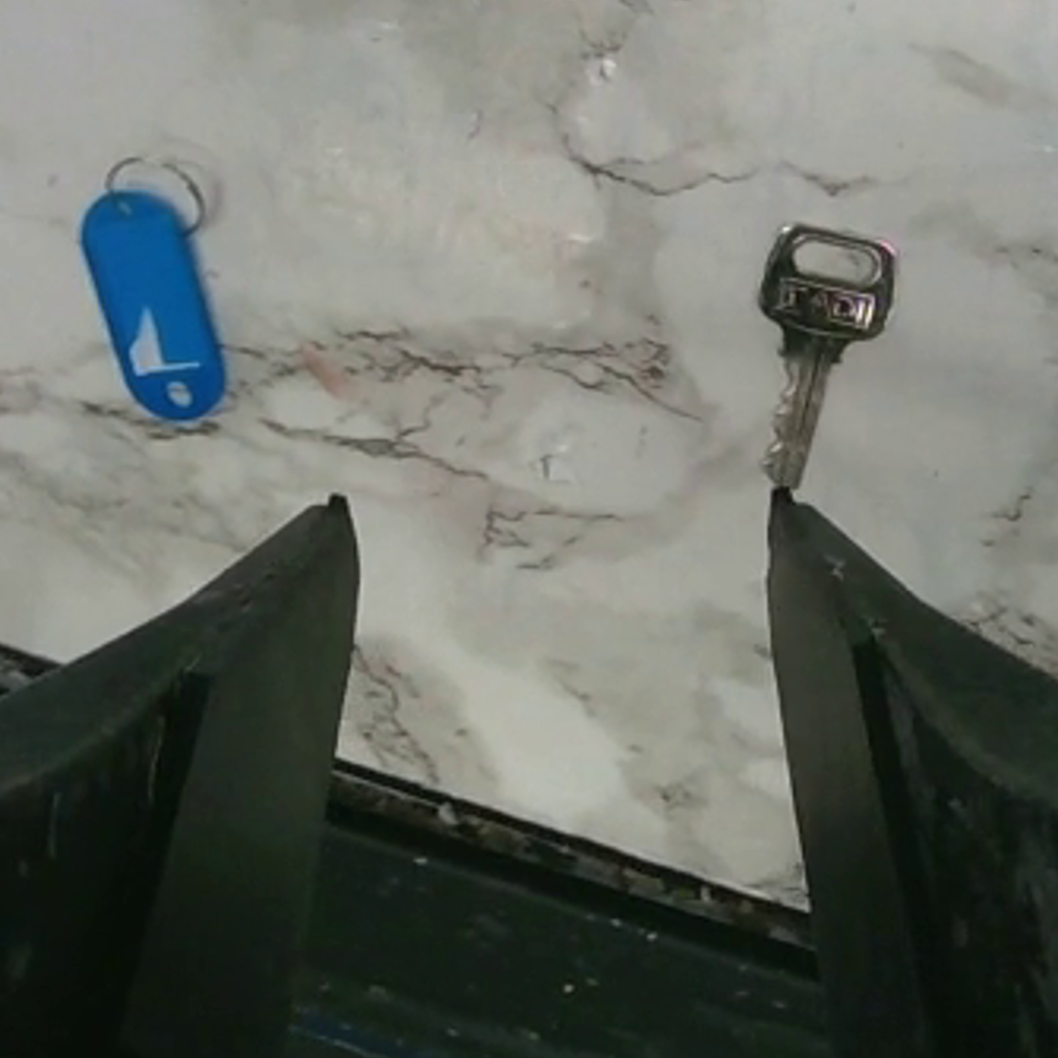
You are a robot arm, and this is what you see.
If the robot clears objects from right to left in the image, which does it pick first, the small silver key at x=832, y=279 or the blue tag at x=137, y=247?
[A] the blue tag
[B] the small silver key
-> [B] the small silver key
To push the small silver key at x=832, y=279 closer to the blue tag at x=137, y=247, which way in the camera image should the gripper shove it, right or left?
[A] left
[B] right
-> [A] left
